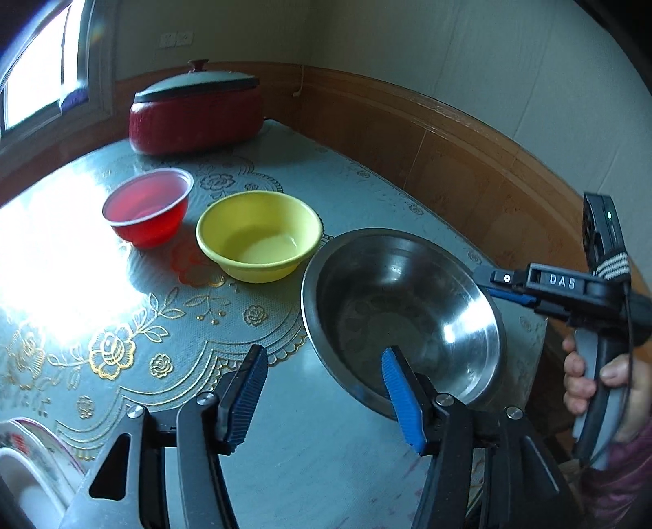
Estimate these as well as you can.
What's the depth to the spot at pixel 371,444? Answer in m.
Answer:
about 0.151 m
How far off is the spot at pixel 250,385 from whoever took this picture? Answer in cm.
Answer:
about 8.6 cm
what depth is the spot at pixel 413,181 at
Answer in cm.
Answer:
about 105.8 cm
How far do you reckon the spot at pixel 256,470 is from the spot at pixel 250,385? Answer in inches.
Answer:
about 3.7 in
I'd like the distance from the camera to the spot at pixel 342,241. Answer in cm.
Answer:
about 20.2 cm
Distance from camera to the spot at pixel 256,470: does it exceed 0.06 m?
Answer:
yes
